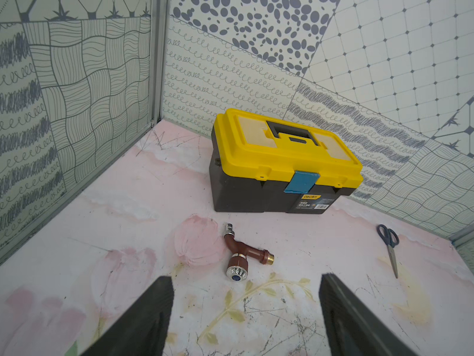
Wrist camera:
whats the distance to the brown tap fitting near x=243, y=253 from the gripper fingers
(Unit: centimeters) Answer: approximately 31.9 centimeters
